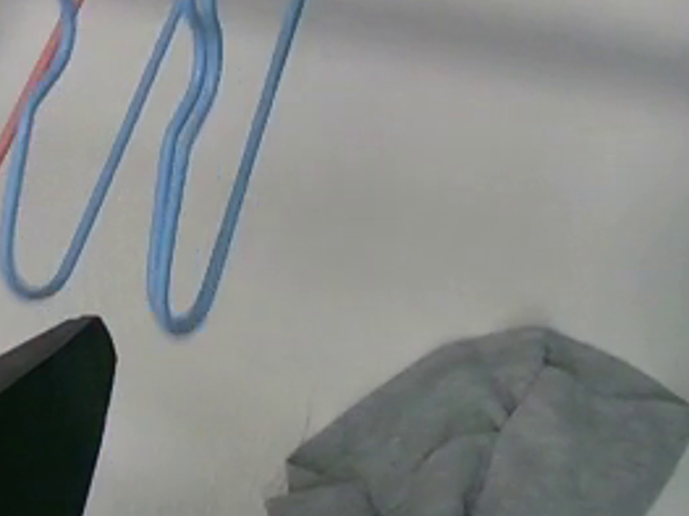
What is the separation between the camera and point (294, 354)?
0.574 meters

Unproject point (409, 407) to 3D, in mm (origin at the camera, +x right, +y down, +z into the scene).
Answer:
(36, 80, 552)

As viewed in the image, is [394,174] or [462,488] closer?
[462,488]

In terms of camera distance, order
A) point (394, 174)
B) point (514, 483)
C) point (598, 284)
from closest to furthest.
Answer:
point (514, 483) → point (598, 284) → point (394, 174)

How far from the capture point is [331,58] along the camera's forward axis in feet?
2.090

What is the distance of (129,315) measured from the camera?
60.0 cm

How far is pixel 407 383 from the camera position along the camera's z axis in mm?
556

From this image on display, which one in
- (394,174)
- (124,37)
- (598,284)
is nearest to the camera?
(598,284)

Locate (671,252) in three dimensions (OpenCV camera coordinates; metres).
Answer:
(0.182, -0.003, 0.556)

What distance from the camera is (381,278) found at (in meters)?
0.580

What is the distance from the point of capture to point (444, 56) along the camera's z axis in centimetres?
62.4

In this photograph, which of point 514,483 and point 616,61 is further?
point 616,61

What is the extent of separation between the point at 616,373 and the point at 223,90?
0.968 ft

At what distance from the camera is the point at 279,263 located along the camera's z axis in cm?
59.5

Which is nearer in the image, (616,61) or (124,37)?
(616,61)

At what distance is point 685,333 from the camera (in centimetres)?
54.0

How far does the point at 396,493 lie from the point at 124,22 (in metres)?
0.354

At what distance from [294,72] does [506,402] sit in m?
0.246

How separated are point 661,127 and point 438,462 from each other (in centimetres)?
23.4

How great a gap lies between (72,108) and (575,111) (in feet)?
1.033

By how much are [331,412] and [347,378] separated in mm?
20

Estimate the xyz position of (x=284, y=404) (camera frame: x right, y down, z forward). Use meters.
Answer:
(-0.032, 0.080, 0.566)

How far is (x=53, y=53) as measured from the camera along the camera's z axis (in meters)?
0.659
